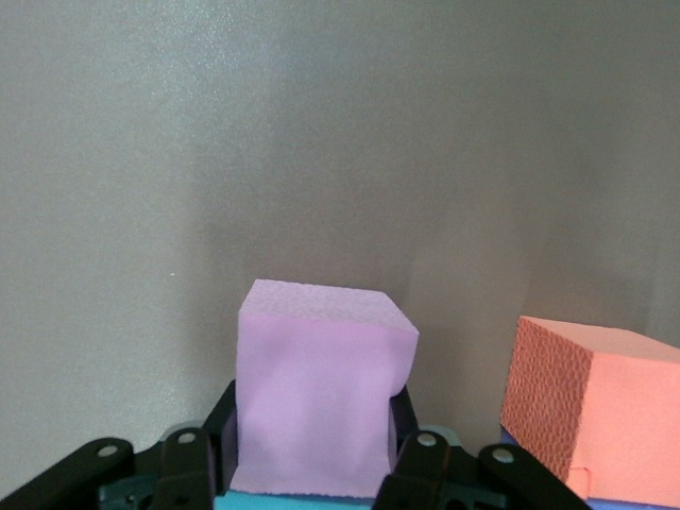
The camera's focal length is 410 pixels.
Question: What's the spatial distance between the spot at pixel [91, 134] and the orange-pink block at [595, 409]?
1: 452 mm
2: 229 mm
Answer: 2

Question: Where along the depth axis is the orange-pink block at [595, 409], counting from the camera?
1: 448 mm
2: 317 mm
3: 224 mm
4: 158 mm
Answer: 4

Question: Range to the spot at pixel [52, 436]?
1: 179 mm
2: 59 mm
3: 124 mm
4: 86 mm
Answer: 1

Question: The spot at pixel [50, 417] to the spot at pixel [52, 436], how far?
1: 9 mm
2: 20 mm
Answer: 1

